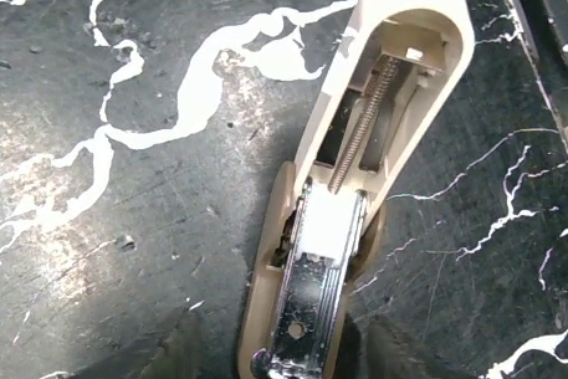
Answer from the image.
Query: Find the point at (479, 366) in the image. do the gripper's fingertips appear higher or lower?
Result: Higher
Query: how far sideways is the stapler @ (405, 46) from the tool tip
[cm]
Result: Right 2.4 cm
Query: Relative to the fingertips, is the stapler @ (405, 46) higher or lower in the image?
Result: Higher
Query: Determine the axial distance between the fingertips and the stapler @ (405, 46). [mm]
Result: Approximately 13 mm
